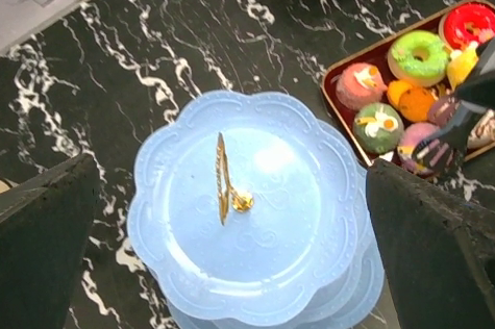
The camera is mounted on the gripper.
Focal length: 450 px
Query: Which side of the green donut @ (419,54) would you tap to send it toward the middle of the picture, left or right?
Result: right
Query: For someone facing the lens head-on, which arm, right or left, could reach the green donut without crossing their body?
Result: left
